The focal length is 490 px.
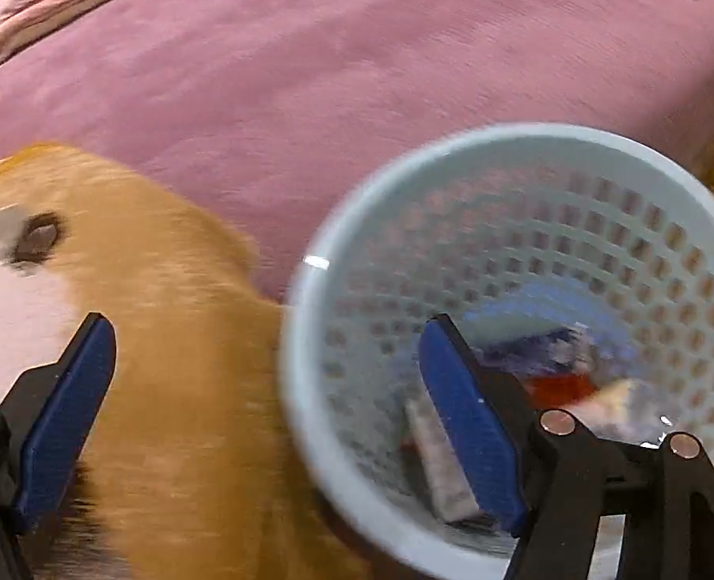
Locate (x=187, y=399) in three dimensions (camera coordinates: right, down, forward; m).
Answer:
(-0.075, 0.053, 0.211)

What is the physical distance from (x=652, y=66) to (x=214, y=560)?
0.751 metres

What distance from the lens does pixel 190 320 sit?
23.4cm

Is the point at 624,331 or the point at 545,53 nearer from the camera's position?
the point at 624,331

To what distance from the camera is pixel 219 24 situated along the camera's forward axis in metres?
0.844

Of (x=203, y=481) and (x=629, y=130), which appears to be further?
(x=629, y=130)

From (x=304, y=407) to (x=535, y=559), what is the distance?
17.3 centimetres

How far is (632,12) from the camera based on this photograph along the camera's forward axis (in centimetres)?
62.4

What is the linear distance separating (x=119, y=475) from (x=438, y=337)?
0.167 meters

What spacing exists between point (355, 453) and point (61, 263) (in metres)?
0.214

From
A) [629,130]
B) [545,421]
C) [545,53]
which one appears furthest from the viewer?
[545,53]

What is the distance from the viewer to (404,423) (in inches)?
13.14

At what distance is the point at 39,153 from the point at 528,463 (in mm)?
428

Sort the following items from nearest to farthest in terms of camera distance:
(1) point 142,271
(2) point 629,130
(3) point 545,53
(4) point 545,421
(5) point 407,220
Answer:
(4) point 545,421 → (1) point 142,271 → (5) point 407,220 → (2) point 629,130 → (3) point 545,53

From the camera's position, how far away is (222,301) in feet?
0.814

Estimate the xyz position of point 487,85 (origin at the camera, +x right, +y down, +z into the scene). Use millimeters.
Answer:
(177, -255, 580)

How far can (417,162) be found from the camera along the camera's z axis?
11.58 inches

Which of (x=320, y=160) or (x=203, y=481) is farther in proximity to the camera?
(x=320, y=160)

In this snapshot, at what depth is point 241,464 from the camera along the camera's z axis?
0.205 m

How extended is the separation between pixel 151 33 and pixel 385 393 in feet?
3.198

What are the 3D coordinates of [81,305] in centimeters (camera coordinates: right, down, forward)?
(-15.7, 1.4, 25.0)

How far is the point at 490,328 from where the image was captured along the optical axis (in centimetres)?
43.0

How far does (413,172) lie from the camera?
293 mm
